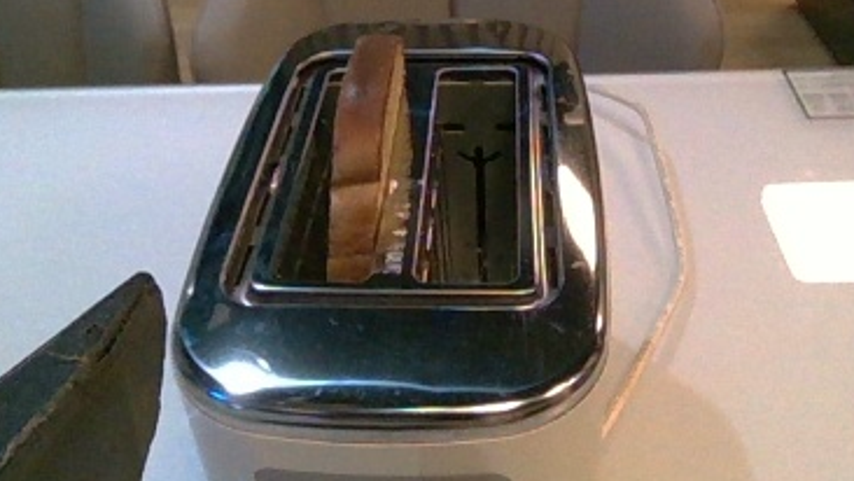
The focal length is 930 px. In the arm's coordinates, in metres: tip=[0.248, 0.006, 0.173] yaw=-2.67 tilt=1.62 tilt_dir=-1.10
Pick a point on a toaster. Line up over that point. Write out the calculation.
Toaster: at (402, 377)
Where the gripper would land: below the image
Gap right in the image ~ -0.033 m
Gap up in the image ~ 0.139 m
Image right, in the arm's axes = (cos(yaw), sin(yaw)) = (cos(-2.67), sin(-2.67)) = (-0.891, -0.454)
Image up, in the arm's axes = (-sin(yaw), cos(yaw)) = (0.454, -0.891)
Move = gap right * image right + gap up * image up = -0.033 * (-0.891, -0.454) + 0.139 * (0.454, -0.891) = (0.093, -0.109) m
Target = tip + move = (0.248, 0.006) + (0.093, -0.109) = (0.341, -0.103) m
Distance to move = sqrt(0.093**2 + (-0.109)**2) = 0.143 m
Lined up already (within 0.02 m)? 0.143 >= 0.02, so no
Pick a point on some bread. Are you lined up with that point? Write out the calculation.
Bread: at (369, 150)
Where the gripper would land: below the image
Gap right in the image ~ -0.049 m
Gap up in the image ~ 0.219 m
Image right, in the arm's axes = (cos(yaw), sin(yaw)) = (cos(-2.67), sin(-2.67)) = (-0.891, -0.454)
Image up, in the arm's axes = (-sin(yaw), cos(yaw)) = (0.454, -0.891)
Move = gap right * image right + gap up * image up = -0.049 * (-0.891, -0.454) + 0.219 * (0.454, -0.891) = (0.143, -0.173) m
Target = tip + move = (0.248, 0.006) + (0.143, -0.173) = (0.391, -0.167) m
Distance to move = sqrt(0.143**2 + (-0.173)**2) = 0.224 m
Lined up (within 0.02 m)? 0.224 >= 0.02, so no
